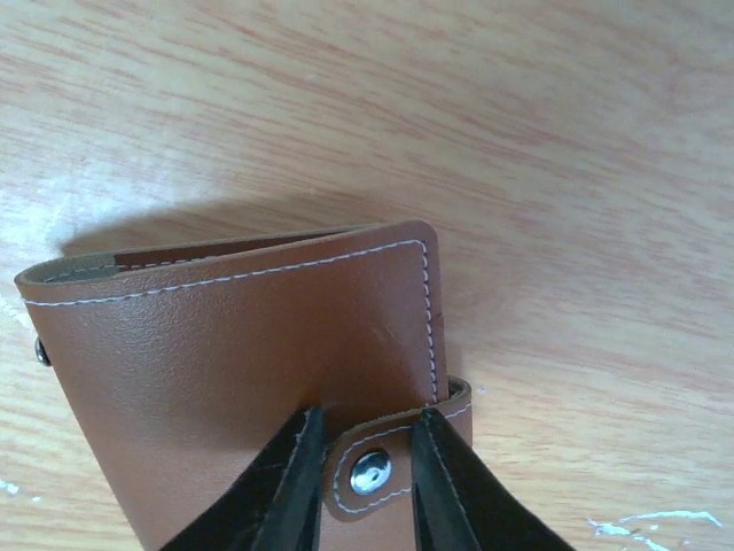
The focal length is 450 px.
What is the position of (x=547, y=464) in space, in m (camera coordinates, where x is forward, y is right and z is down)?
(0.129, 0.053, 0.055)

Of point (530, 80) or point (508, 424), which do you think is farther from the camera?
point (508, 424)

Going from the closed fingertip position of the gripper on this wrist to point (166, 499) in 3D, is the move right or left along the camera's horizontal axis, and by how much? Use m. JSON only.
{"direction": "left", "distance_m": 0.041}

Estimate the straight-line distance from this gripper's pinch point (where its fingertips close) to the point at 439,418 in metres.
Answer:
0.02

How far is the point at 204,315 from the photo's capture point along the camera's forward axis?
77mm

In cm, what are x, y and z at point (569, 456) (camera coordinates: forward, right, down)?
(12.8, 5.9, 5.3)

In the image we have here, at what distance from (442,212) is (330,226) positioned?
0.02m

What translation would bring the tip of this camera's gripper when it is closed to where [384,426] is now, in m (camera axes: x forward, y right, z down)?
(-0.007, 0.004, -0.004)

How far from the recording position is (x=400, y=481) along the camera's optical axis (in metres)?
0.09

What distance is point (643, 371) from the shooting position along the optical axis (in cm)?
11.7

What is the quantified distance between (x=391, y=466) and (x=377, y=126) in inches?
2.65

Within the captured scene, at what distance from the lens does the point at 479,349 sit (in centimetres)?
11.0

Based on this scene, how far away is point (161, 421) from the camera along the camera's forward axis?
0.08 meters

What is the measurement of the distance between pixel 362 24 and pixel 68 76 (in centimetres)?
5.2

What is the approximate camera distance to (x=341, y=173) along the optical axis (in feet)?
0.29

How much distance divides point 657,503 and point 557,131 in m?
0.12

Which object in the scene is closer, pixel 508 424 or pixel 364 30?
pixel 364 30

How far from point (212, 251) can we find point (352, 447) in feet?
0.15

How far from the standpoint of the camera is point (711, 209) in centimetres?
10.0

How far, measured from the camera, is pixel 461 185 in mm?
92

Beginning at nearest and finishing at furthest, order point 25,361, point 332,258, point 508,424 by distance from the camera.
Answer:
point 332,258 → point 25,361 → point 508,424

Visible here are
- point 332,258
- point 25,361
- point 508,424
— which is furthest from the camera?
point 508,424

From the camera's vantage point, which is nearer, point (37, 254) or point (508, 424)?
point (37, 254)

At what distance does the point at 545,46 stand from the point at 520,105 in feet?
0.04

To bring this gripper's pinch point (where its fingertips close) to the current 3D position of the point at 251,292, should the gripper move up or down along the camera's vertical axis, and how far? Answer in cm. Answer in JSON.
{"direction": "up", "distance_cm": 3.0}

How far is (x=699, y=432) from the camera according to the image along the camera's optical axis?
0.13m

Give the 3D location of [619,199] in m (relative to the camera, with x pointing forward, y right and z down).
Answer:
(0.097, 0.055, -0.016)
